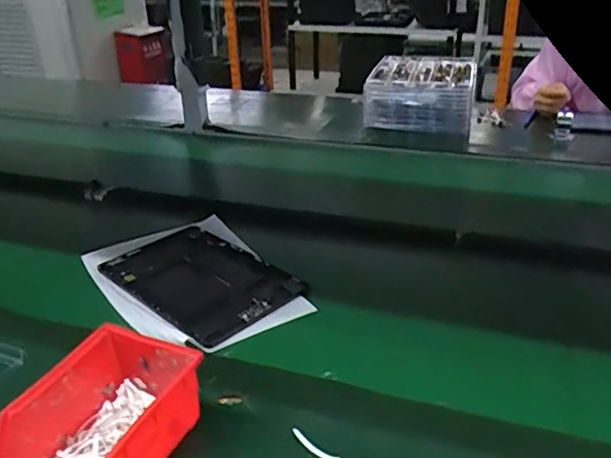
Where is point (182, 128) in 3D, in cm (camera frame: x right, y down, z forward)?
(-28.5, -23.4, 135.4)

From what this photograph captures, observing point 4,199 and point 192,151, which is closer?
point 4,199

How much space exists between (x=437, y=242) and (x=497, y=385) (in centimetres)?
25.6

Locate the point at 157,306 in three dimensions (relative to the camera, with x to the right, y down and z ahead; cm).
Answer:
(-17.2, 9.1, 67.9)

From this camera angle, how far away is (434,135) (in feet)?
4.37

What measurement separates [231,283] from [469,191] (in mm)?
681

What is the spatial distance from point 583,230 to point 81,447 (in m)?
1.13

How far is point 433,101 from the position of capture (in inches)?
52.08

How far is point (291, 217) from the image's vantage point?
0.89m

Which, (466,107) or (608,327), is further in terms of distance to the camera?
(466,107)

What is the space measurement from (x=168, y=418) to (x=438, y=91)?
106.2cm

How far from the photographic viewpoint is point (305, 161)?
123.6cm

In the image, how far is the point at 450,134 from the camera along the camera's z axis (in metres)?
1.33

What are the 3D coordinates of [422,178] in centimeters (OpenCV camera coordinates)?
(24.3, -10.6, 121.2)

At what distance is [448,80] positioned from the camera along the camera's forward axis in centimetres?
133.9

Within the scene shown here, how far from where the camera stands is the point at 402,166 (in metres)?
1.21

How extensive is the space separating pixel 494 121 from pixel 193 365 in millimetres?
1143

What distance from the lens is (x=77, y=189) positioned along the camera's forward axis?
100.1 cm

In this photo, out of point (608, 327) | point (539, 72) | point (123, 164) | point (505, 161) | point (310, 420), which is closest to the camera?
point (310, 420)

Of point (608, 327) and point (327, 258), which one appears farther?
point (327, 258)

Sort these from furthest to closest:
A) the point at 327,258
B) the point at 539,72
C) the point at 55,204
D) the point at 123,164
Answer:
the point at 539,72
the point at 123,164
the point at 55,204
the point at 327,258

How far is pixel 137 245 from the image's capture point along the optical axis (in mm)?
828

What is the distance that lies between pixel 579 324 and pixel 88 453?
0.61m
